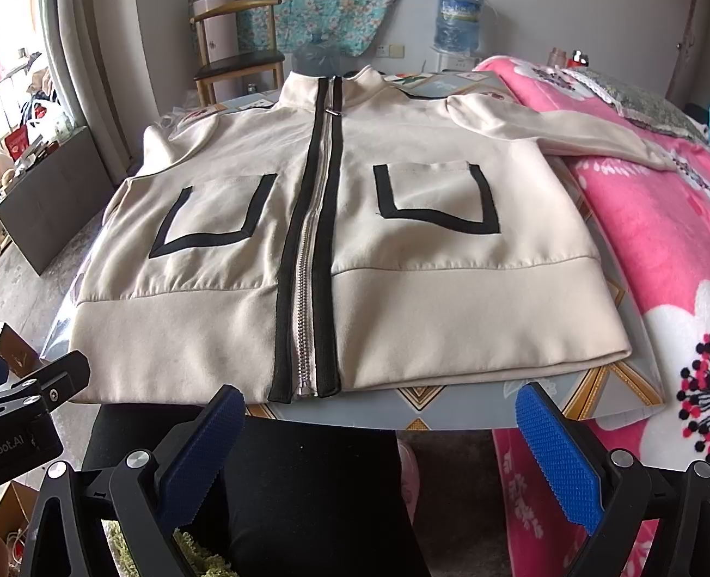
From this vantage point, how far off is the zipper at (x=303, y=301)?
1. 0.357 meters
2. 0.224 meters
2.
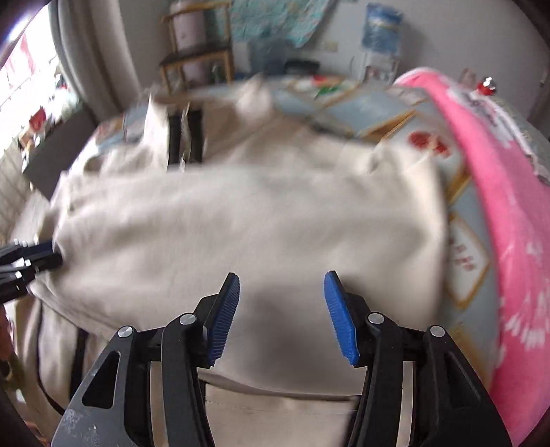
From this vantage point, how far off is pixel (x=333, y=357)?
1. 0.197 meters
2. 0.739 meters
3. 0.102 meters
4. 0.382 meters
3.
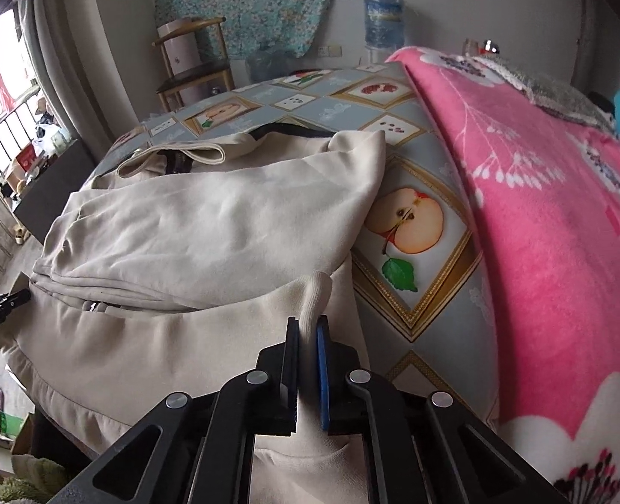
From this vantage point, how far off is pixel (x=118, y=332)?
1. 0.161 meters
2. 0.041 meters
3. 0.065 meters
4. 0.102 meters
1.
